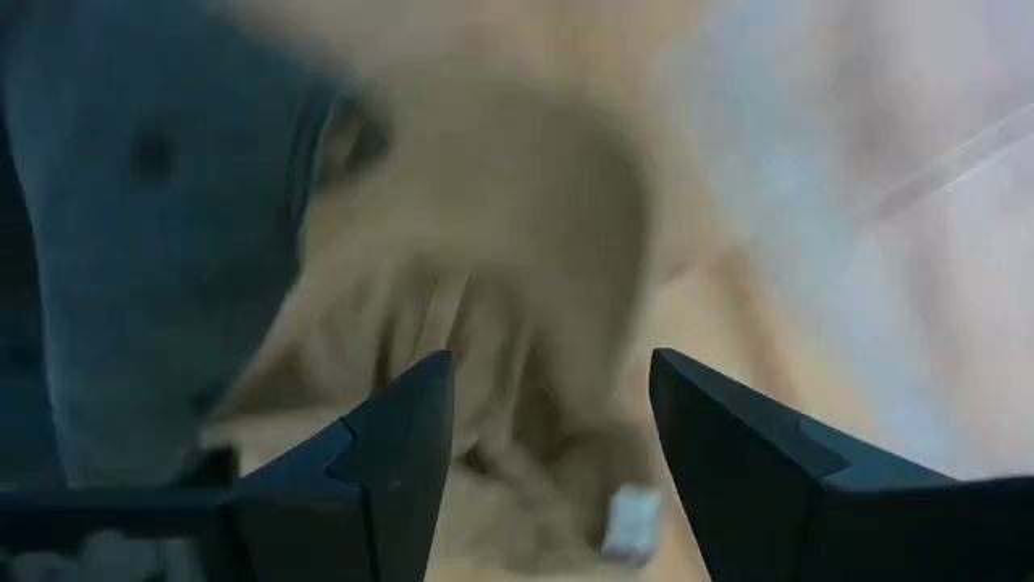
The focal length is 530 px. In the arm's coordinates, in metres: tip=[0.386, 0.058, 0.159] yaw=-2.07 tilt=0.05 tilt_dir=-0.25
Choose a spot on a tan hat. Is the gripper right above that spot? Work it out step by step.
Tan hat: at (487, 243)
Spot straight below the gripper: (541, 235)
Offset right in the image ~ -0.027 m
Offset up in the image ~ -0.005 m
Image right, in the arm's axes = (cos(yaw), sin(yaw)) = (cos(-2.07), sin(-2.07)) = (-0.479, -0.878)
Image up, in the arm's axes = (-sin(yaw), cos(yaw)) = (0.878, -0.479)
Move = offset right * image right + offset up * image up = -0.027 * (-0.479, -0.878) + (-0.005) * (0.878, -0.479) = (0.009, 0.026) m
New position = tip + move = (0.386, 0.058) + (0.009, 0.026) = (0.395, 0.084) m
Distance to move = sqrt(0.009**2 + 0.026**2) = 0.028 m
Lined up (within 0.02 m)? 0.028 >= 0.02, so no
